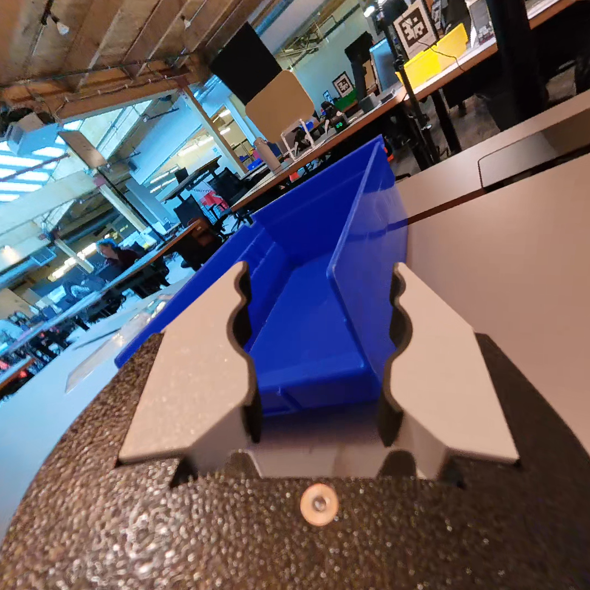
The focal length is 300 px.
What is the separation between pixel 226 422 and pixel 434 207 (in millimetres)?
367

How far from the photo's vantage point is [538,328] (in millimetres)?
163

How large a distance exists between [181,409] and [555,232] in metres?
0.267

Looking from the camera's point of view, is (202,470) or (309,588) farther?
(202,470)

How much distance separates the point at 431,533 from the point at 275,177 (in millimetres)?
1863

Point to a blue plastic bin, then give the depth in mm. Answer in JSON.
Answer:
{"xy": [312, 325], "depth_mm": 317}

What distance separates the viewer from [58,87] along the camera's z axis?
16.348ft

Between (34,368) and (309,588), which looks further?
(34,368)

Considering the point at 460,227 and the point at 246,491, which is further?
the point at 460,227

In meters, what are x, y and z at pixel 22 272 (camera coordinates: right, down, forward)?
(-4.294, -0.370, 5.325)

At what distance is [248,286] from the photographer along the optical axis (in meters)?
0.127

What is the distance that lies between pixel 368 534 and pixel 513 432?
1.55 inches

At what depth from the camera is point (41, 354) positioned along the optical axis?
171.04 inches

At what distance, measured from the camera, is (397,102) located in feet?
4.229

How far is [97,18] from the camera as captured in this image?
14.014 ft

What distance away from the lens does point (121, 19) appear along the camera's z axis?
473.2 cm

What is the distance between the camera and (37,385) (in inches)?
38.29

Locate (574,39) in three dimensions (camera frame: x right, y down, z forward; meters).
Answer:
(1.266, -1.154, 1.253)
